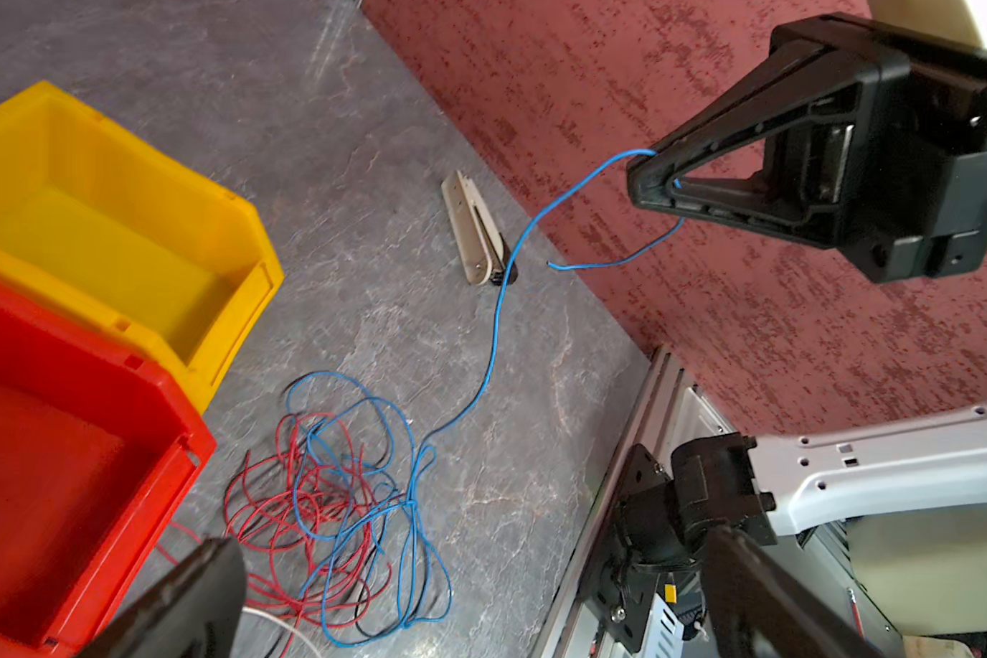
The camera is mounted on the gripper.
the red plastic bin at (2, 452) forward offset from the gripper tips along the gripper's pointing direction: 13.2 centimeters.
distance, fingertips to the yellow plastic bin at (41, 191): 40.2 centimeters.
the red plastic bin at (2, 452) sideways distance from gripper: Left by 25.4 centimeters.
